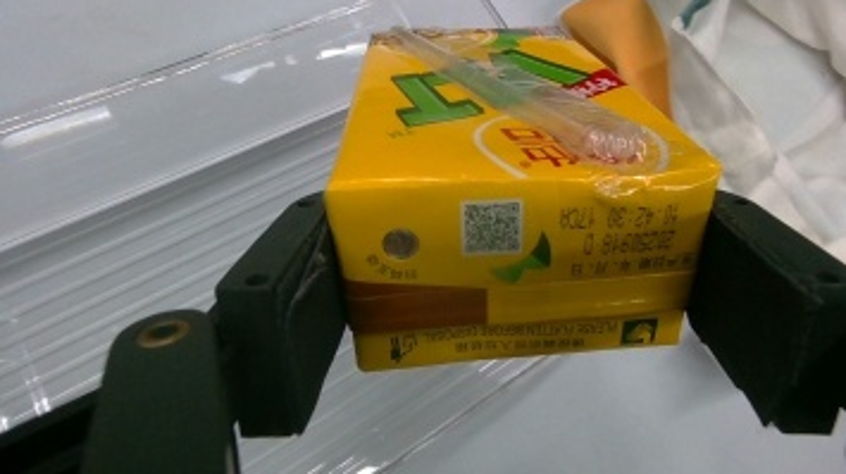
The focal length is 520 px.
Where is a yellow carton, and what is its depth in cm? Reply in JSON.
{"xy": [499, 237], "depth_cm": 8.2}
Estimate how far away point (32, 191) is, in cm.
23.0
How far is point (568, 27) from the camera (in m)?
0.31
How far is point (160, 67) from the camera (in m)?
0.26
